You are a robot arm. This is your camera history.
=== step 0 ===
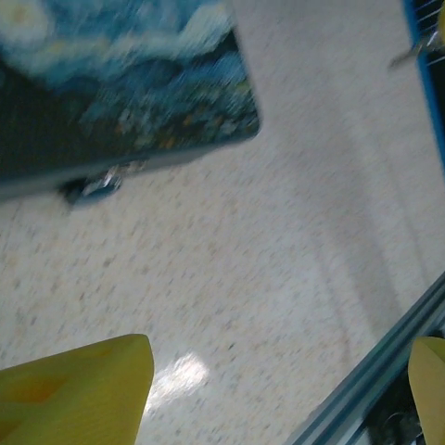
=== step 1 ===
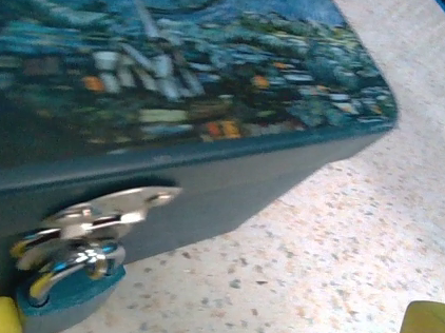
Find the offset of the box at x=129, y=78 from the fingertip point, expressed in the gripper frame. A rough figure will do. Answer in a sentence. Measured from the fingertips in the gripper frame, the box at x=129, y=78 lies 1 centimeter left, 6 centimeters up and 0 centimeters back.
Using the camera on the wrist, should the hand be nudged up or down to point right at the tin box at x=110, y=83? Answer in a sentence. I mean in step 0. In the camera picture, the jaws need to travel toward the tin box at x=110, y=83 by going up.
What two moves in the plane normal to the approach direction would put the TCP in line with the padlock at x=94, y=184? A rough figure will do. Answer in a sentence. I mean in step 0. Pointing the fingers straight at the padlock at x=94, y=184 calls for a shift of 9 centimeters left and 1 centimeter up.
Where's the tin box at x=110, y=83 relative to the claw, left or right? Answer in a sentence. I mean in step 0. Compared with the jaws, the tin box at x=110, y=83 is off to the left.
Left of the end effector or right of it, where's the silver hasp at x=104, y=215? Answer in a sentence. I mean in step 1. Relative to the gripper, the silver hasp at x=104, y=215 is on the left.
